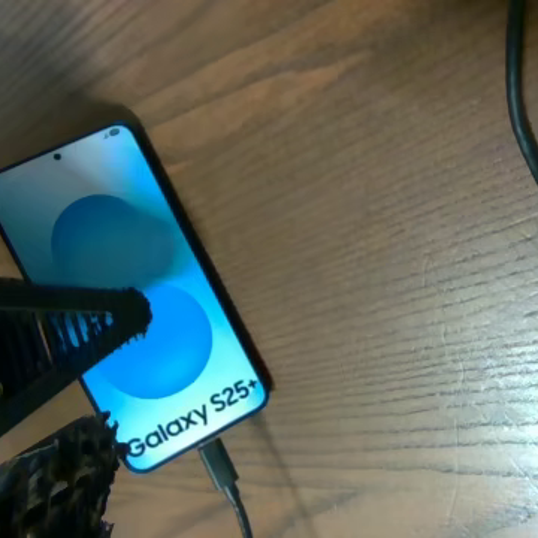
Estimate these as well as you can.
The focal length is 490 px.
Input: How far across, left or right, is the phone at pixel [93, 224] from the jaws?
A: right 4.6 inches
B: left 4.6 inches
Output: B
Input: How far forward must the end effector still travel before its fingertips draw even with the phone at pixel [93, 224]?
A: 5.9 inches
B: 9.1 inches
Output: A
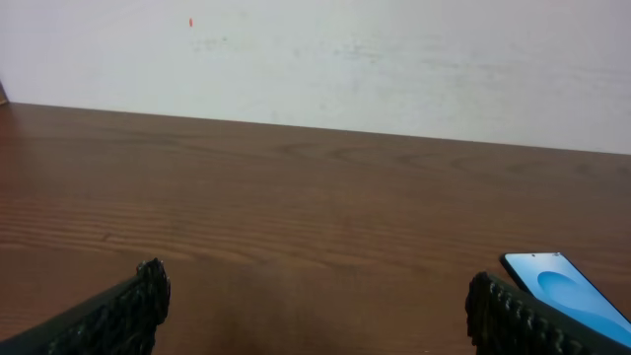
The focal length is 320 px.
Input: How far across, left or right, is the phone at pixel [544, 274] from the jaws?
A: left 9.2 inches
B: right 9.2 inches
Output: B
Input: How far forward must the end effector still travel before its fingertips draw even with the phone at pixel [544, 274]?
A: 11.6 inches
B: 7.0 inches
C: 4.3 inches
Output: B
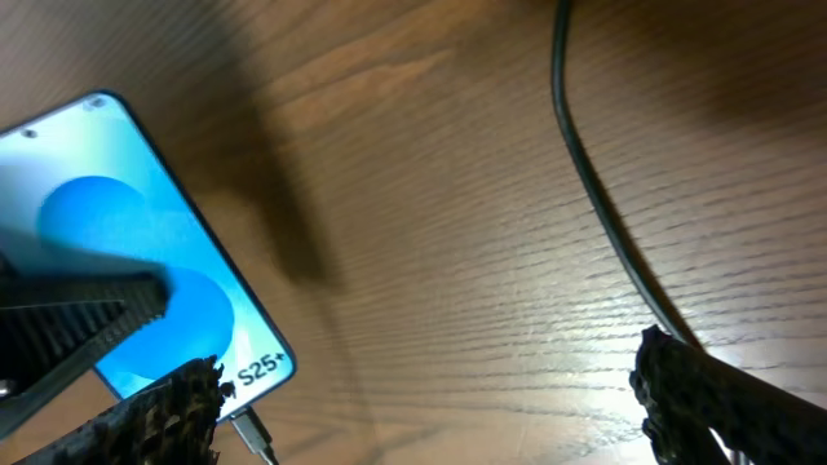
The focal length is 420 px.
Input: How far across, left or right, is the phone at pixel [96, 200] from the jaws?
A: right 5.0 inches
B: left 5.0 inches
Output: B
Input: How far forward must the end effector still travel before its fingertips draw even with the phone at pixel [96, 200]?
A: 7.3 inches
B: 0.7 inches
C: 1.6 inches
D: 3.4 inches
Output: D
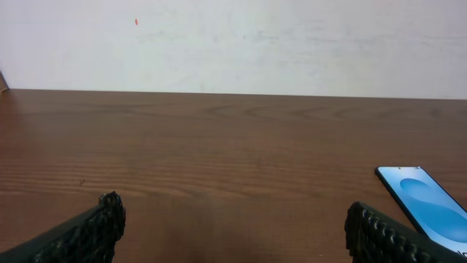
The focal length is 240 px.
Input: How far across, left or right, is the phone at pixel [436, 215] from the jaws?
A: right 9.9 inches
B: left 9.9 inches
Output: A
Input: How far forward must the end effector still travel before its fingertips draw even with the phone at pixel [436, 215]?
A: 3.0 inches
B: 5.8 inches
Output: B
